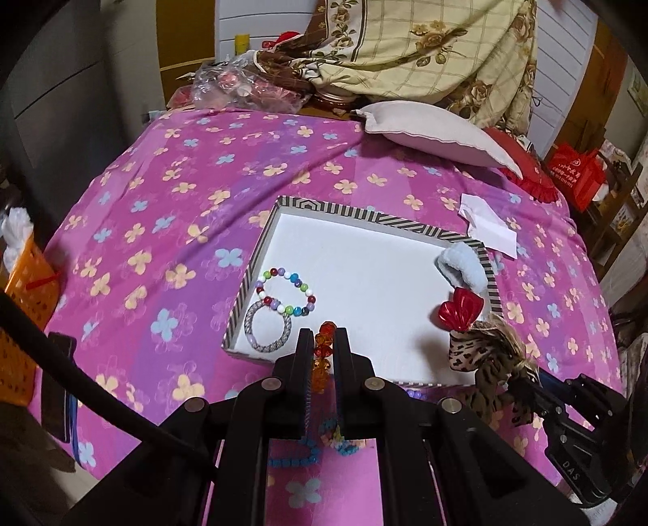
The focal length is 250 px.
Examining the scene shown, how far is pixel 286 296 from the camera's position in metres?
0.296

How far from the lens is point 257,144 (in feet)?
1.605

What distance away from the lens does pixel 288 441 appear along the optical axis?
0.677ft

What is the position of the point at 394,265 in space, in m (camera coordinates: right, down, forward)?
(0.097, -0.009, 0.340)

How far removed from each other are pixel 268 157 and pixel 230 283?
0.299 m

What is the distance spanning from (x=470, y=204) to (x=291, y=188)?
1.179 feet

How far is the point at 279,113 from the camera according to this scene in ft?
2.123

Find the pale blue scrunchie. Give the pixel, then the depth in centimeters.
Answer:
(464, 271), 30.3 centimeters

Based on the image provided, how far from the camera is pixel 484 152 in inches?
17.12

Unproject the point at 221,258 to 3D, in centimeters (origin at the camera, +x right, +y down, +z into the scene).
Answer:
(-14.0, -1.8, 31.8)

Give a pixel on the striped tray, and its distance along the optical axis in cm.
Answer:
(365, 213), 34.7 cm

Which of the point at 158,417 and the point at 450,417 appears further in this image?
the point at 158,417

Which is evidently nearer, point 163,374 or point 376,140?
point 163,374

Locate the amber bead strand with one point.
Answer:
[322,356]

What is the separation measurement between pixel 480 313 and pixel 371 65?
86.8 centimetres

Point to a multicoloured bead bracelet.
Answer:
[286, 293]

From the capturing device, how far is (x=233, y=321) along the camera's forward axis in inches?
9.61

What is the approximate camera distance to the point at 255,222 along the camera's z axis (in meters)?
0.359

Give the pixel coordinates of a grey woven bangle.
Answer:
[269, 328]

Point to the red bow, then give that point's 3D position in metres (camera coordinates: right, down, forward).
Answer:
(460,310), at (0.174, 0.049, 0.284)

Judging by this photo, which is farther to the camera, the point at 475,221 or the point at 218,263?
the point at 475,221

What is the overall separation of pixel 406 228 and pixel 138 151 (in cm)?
65.1

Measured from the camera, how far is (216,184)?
0.405m
